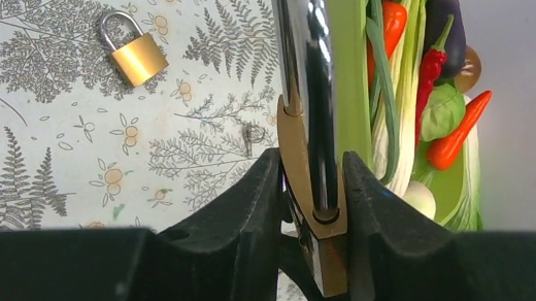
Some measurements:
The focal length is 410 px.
Prompt: Longest side of the small brass padlock at [138, 60] — how long in cm?
Response: approximately 5.7 cm

Prompt: Width of the small brass padlock at [138, 60] please. [cm]
Response: approximately 3.4 cm

Prompt: So how far away from us is the small brass padlock at [138, 60] in this picture in cm?
Response: approximately 31.3 cm

